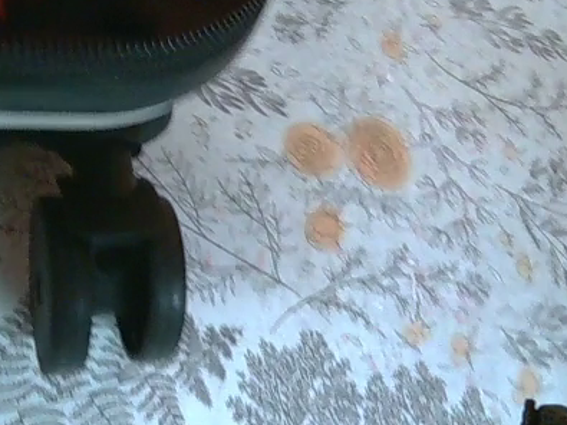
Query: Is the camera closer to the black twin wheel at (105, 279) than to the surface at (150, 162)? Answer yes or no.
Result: Yes
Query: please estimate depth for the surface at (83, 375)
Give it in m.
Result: 0.196 m
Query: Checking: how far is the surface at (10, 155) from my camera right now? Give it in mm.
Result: 206 mm
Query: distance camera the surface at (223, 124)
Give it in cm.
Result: 25.4 cm
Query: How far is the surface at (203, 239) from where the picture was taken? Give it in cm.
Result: 23.3 cm
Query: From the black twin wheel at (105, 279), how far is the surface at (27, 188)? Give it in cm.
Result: 7.2 cm
